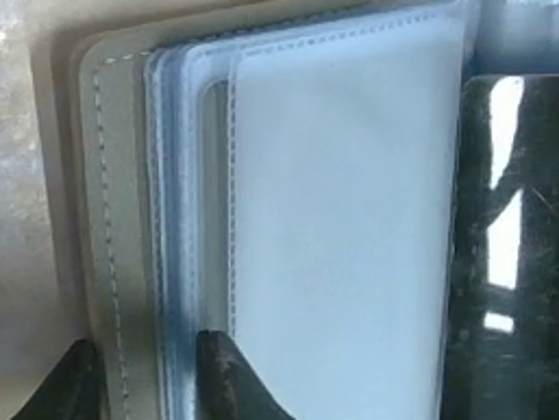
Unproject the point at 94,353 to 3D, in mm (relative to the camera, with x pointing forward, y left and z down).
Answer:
(131, 26, 20)

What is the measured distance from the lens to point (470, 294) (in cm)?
18.6

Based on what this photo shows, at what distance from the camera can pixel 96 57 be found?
0.432 ft

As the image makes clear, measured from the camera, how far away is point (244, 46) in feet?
0.464

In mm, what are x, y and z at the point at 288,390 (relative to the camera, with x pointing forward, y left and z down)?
(166, -1, 32)

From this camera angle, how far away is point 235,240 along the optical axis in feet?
0.494

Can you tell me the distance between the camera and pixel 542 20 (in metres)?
0.171

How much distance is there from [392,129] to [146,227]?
0.159 ft

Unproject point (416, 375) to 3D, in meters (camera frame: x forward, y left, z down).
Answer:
(0.187, -0.026, 0.032)

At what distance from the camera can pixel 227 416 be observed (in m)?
0.105

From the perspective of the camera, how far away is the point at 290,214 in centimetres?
15.6

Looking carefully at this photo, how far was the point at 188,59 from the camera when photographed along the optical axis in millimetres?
135

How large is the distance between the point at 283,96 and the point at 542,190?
0.188 ft

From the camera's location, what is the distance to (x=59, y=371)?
0.118 meters

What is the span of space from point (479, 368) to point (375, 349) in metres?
0.025

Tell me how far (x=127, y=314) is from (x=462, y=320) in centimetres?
7.2

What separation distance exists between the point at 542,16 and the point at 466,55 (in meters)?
0.014

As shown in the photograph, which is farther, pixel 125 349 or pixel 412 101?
pixel 412 101

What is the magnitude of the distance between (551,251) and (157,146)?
0.273ft
